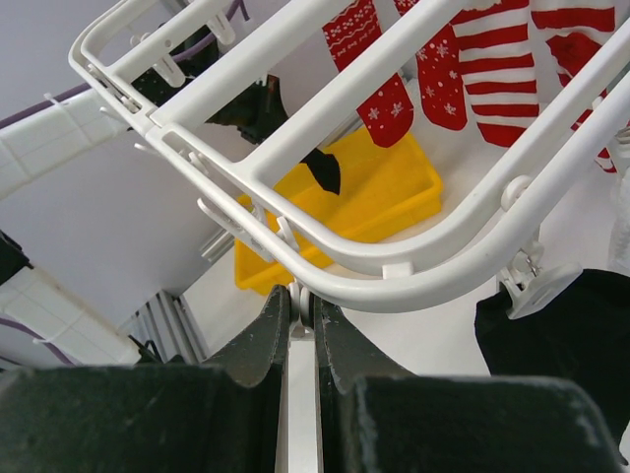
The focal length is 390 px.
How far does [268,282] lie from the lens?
655 mm

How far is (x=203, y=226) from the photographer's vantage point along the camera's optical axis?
853mm

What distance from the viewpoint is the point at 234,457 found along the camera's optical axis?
35 millimetres

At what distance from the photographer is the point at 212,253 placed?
33.11 inches

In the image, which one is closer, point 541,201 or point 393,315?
point 541,201

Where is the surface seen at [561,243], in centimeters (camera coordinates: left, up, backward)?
(-31.4, -0.5, -48.7)

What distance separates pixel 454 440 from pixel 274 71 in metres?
0.840

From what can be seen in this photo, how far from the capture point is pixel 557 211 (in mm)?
516

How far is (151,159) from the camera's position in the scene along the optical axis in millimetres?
735

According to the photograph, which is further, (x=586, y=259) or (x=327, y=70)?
(x=327, y=70)

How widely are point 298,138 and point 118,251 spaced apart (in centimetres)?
71.7

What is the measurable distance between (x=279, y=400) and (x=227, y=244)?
0.826 meters

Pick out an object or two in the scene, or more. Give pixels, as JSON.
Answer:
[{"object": "white plastic rectangular hanger", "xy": [394, 271]}]

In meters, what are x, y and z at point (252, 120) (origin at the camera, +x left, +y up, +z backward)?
(0.090, 0.172, -0.557)

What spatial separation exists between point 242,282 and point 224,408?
2.063 ft

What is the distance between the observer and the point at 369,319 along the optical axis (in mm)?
559

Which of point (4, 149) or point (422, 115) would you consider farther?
point (422, 115)

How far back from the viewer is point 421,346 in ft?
1.635
